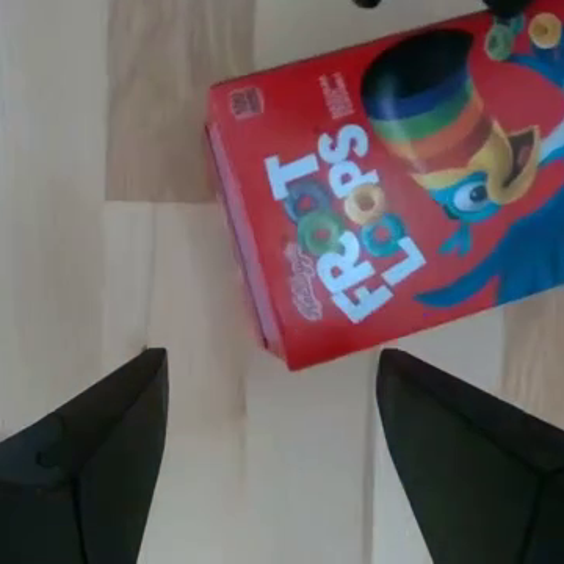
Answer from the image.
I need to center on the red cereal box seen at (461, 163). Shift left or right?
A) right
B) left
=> A)
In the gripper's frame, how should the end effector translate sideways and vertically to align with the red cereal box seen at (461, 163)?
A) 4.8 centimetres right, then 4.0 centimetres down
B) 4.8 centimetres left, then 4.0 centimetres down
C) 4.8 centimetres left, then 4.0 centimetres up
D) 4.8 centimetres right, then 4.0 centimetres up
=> D)
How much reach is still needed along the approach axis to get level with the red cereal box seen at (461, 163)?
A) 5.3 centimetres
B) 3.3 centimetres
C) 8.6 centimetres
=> B)
